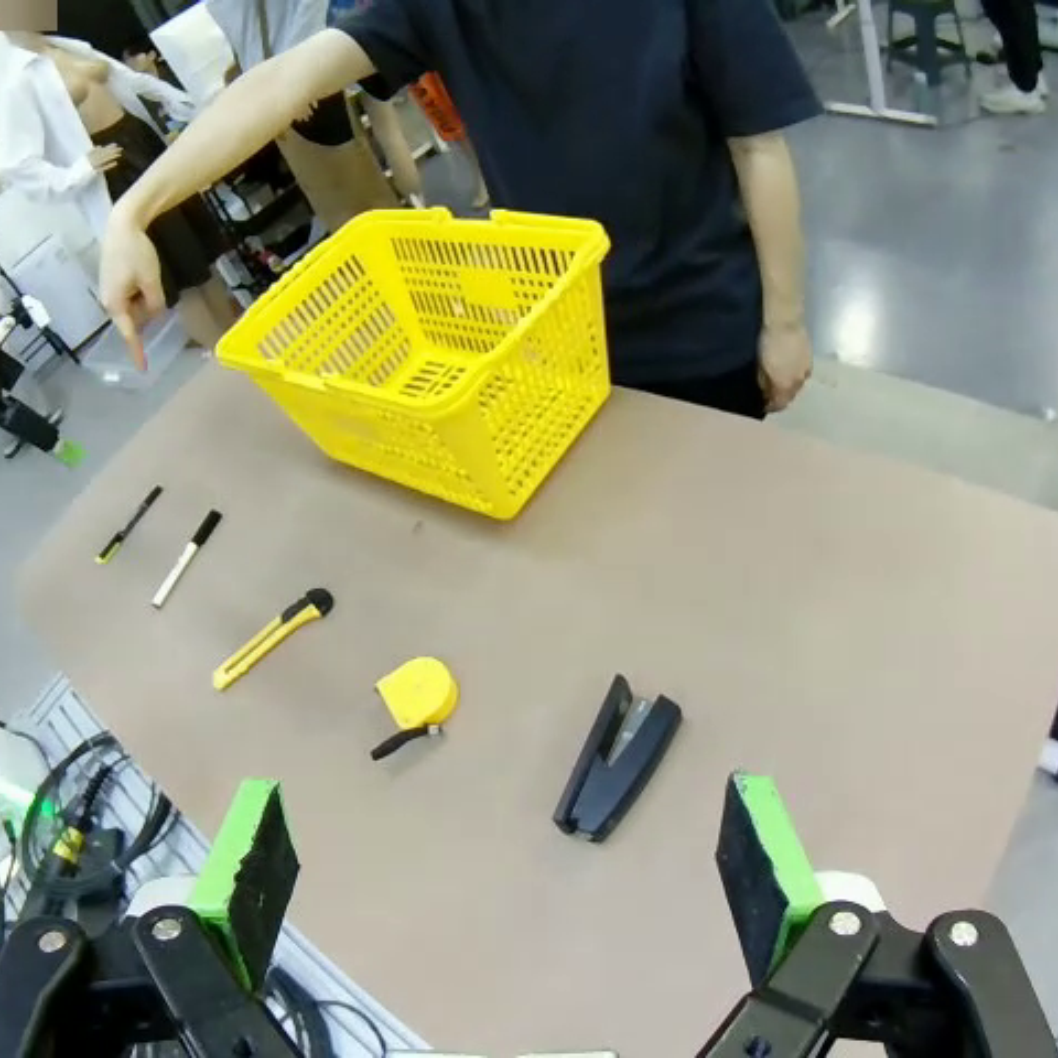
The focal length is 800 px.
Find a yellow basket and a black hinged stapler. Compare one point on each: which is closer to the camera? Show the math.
Yellow basket: at (435, 347), depth ≈ 94.2 cm
Black hinged stapler: at (631, 737), depth ≈ 56.0 cm
Compare the depths: 56.0 < 94.2
Closer to the camera: black hinged stapler
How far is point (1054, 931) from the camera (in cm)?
103.8
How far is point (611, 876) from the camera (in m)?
0.516
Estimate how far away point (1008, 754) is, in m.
0.460
